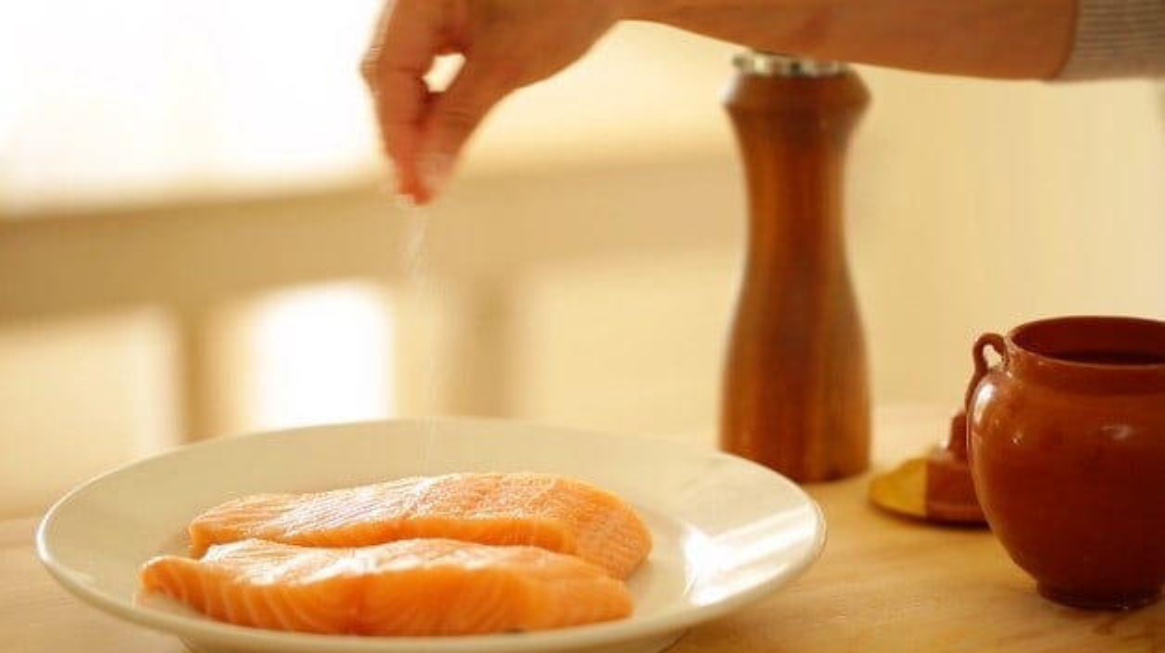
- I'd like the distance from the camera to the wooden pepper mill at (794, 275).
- 112.4 cm
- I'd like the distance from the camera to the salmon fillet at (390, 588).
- 87.9 cm
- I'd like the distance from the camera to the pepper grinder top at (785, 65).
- 111.5 cm
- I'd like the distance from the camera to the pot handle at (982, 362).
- 99.0 cm
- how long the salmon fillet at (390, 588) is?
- 15.0 cm
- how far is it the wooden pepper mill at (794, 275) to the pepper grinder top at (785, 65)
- 8.2 cm
